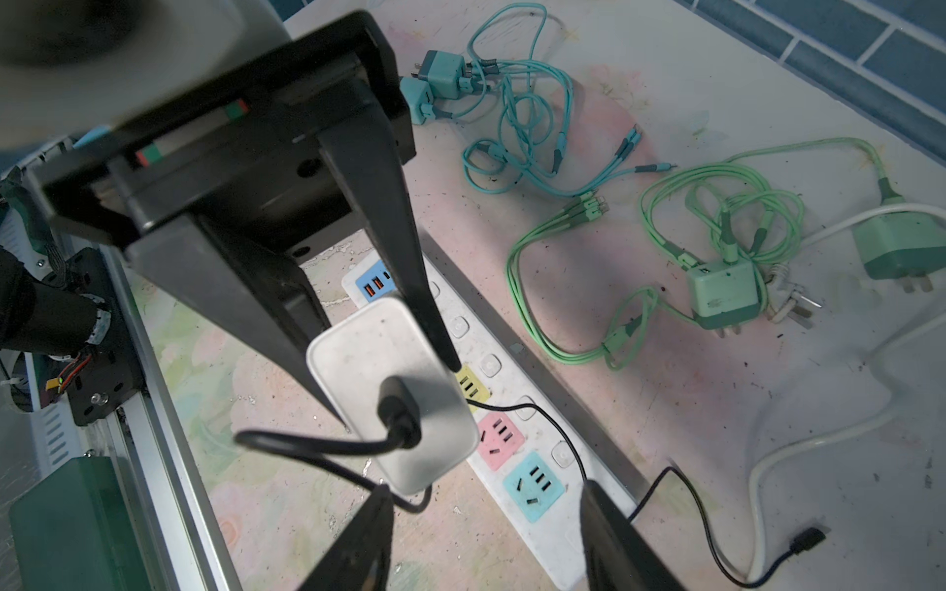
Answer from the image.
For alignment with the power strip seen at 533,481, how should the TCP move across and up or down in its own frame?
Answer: 4 cm right; 13 cm down
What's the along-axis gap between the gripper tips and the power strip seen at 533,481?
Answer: approximately 11 cm
